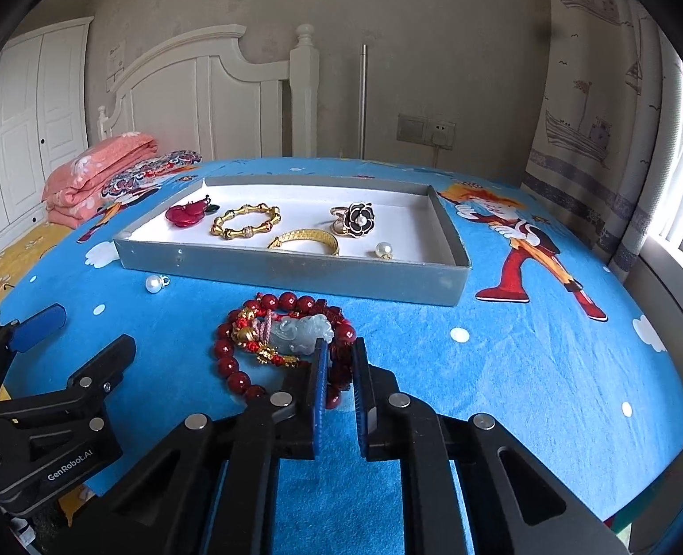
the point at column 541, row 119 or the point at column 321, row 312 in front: the point at column 321, row 312
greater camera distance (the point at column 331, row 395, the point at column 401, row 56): the point at column 401, row 56
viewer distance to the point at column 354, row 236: 9.6 inches
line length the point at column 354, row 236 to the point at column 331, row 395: 6.2 inches
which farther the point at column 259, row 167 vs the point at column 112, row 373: the point at column 259, row 167
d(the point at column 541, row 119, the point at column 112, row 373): 30.8 inches
